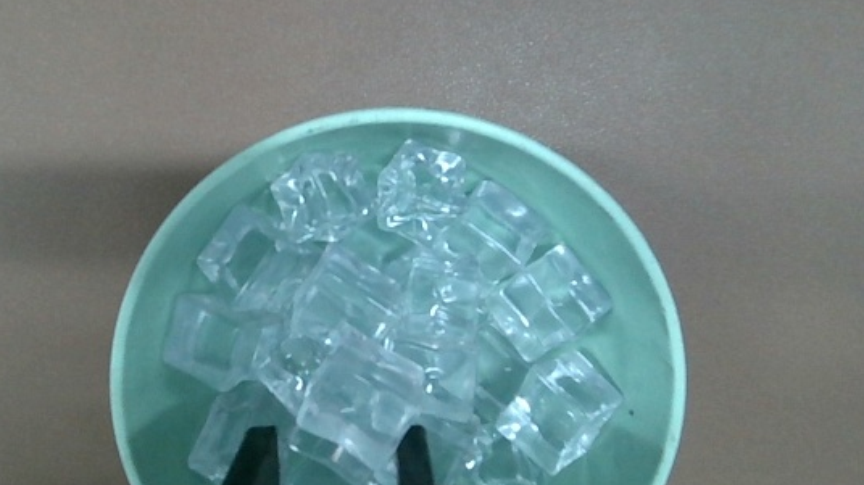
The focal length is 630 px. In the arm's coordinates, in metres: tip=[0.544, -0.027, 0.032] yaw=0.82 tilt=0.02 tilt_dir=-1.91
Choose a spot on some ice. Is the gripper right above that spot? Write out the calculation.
Ice: at (394, 331)
Where the gripper would land: (333, 459)
Gap right in the picture: about 0.017 m
Gap up in the picture: about 0.033 m
Picture right, in the arm's axes = (cos(yaw), sin(yaw)) = (cos(0.82), sin(0.82)) = (0.682, 0.731)
Picture up, in the arm's axes = (-sin(yaw), cos(yaw)) = (-0.731, 0.682)
Move = gap right * picture right + gap up * picture up = 0.017 * (0.682, 0.731) + 0.033 * (-0.731, 0.682) = (-0.013, 0.035) m
New position = tip + move = (0.544, -0.027) + (-0.013, 0.035) = (0.531, 0.008) m
Distance to move = sqrt((-0.013)^2 + 0.035^2) = 0.037 m
Lined up (within 0.02 m)? 0.037 >= 0.02, so no
